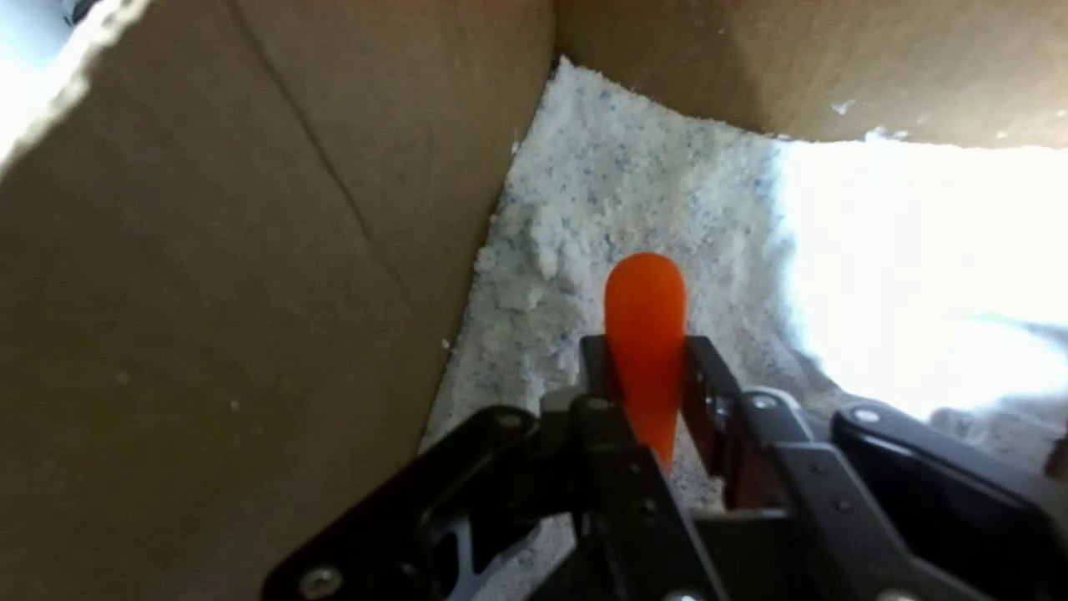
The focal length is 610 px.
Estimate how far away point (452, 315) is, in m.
0.174
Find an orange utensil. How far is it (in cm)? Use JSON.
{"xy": [646, 292], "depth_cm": 15.4}
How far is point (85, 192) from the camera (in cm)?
6.2
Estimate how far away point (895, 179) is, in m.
0.168
